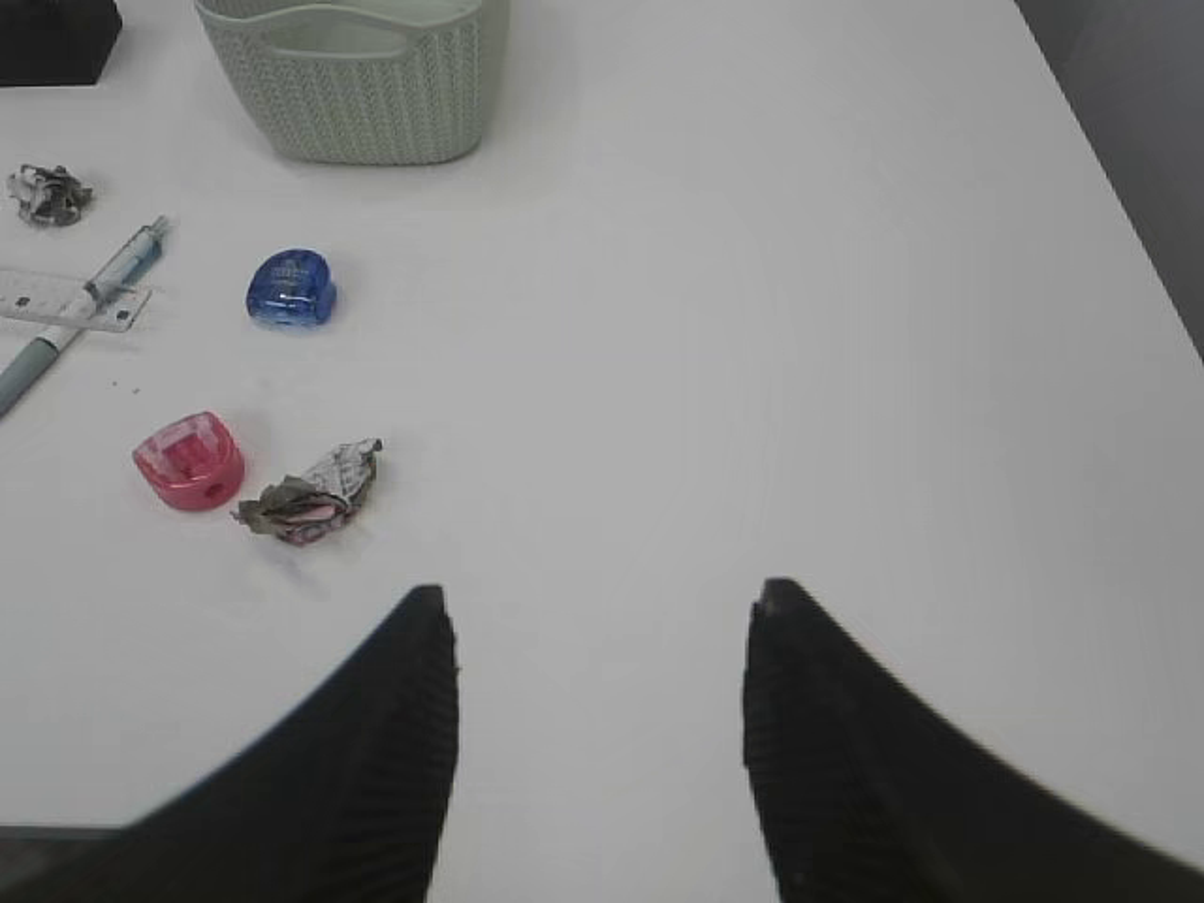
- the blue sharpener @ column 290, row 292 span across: 38mm
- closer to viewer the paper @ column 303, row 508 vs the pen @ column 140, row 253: the paper
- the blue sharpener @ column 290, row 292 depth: 443mm
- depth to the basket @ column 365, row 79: 469mm
